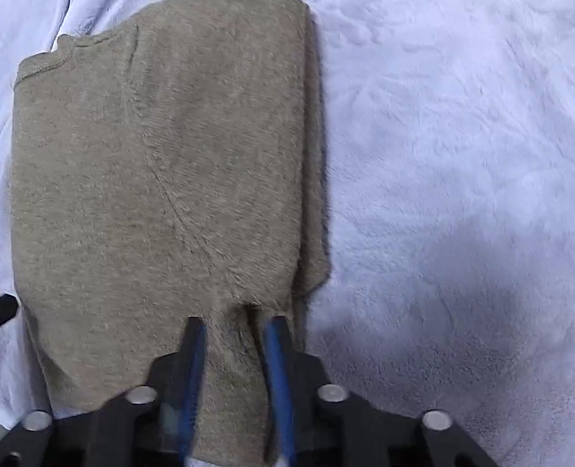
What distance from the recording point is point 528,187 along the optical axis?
0.129m

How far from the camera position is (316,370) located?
9.1cm

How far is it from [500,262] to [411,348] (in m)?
0.056

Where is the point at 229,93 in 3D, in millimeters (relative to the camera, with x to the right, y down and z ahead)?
(-25, -64, 148)

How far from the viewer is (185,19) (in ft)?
0.510

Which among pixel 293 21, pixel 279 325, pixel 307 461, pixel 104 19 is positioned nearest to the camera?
pixel 307 461

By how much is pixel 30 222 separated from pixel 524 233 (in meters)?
0.275

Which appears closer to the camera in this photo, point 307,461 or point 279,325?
point 307,461

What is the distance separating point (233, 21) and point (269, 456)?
0.209 m

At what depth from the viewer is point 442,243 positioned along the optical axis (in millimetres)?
145

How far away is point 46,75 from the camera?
0.191 meters

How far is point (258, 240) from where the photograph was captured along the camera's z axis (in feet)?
0.468

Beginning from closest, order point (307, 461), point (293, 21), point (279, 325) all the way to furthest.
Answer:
point (307, 461), point (279, 325), point (293, 21)

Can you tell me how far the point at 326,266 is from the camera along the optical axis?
0.522 ft

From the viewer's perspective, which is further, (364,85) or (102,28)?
(102,28)

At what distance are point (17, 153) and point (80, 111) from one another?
6.9 cm

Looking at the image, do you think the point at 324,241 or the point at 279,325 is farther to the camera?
the point at 324,241

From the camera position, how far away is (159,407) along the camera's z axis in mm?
72

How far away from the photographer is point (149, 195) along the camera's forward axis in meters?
0.157

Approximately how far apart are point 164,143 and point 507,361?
0.628ft

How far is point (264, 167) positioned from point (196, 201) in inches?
1.34

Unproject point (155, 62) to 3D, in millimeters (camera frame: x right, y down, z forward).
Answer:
(-65, -89, 155)

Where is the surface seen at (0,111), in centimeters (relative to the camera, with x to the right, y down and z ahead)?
(-28.6, -13.0, 24.9)
